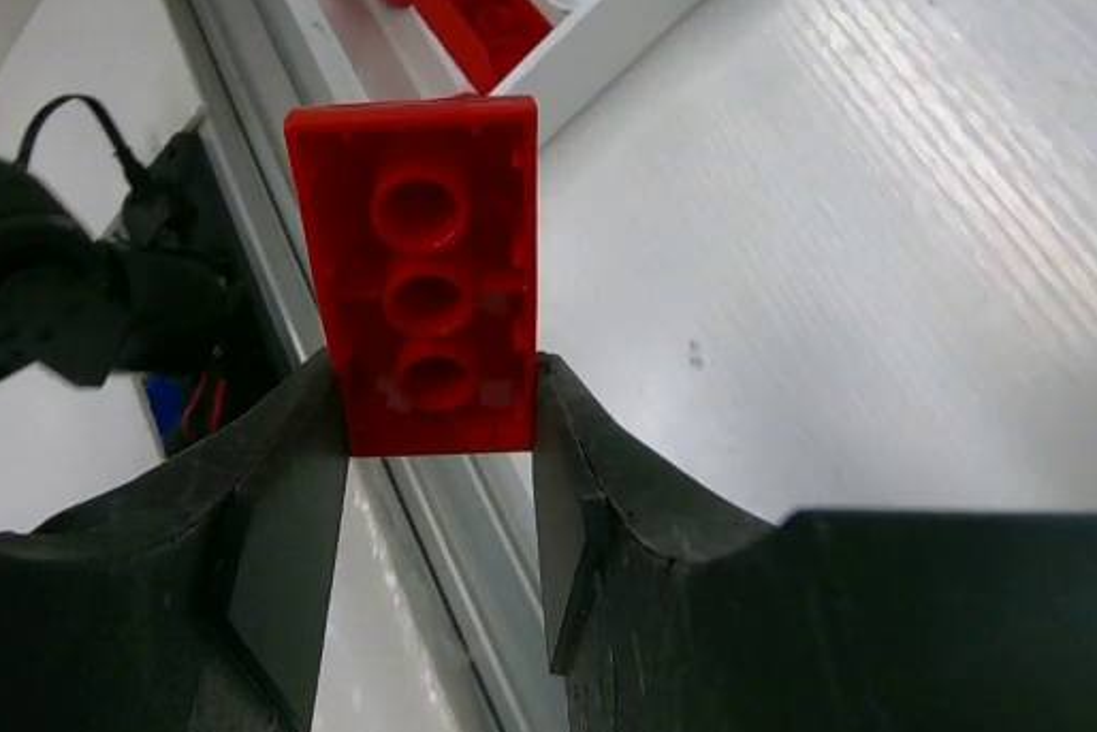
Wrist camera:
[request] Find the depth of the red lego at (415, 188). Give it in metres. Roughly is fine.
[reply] 0.11 metres
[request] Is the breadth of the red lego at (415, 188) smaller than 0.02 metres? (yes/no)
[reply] No
